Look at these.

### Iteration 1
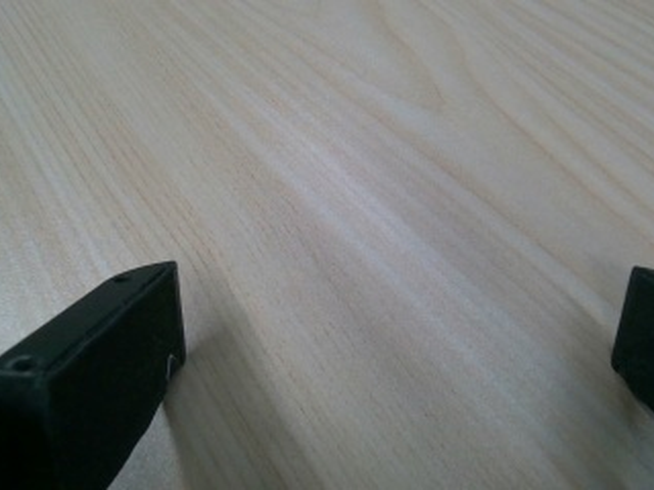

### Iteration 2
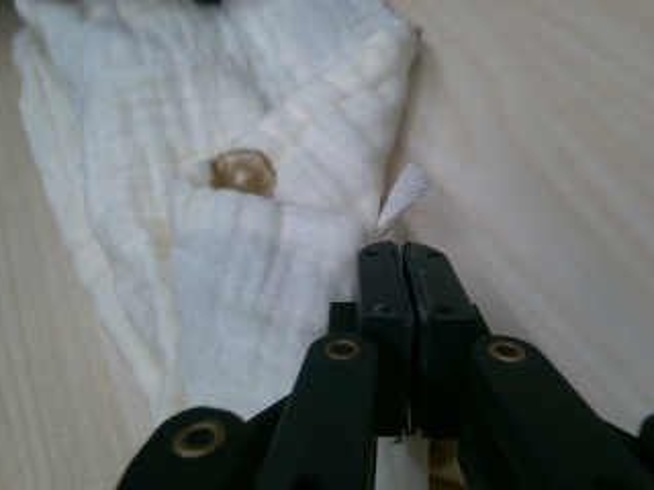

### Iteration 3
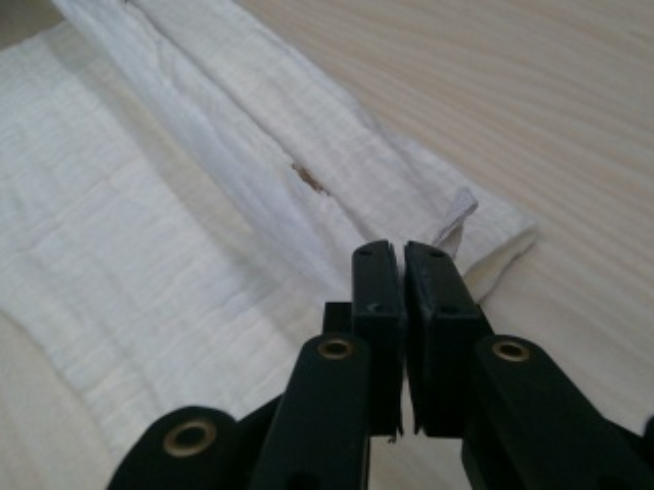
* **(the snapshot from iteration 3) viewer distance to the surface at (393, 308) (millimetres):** 78
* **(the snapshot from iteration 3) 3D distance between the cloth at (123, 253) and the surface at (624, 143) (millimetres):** 224
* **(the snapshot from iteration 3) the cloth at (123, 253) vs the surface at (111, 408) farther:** cloth at (123, 253)
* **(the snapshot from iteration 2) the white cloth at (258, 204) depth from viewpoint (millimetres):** 133
